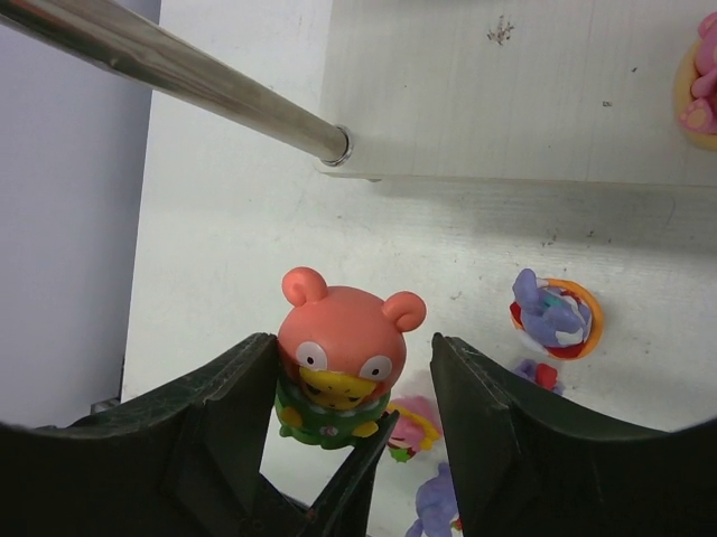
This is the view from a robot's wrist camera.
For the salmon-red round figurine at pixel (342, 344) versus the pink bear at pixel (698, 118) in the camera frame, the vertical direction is down.
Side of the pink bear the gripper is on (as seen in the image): left
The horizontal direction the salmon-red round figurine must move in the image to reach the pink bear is right.
